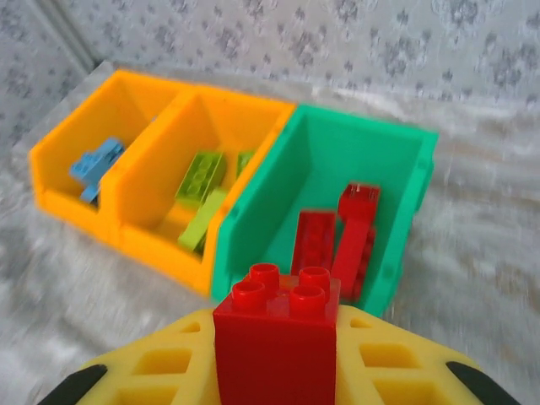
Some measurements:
depth of the red lego near column 278, row 337
Give it in inches. Number only. 3
Which is the more faraway one, point column 510, row 94 or point column 353, row 154? point column 510, row 94
Could you estimate how far the green bin near column 364, row 128 is from the camera, in inches? Number only. 11
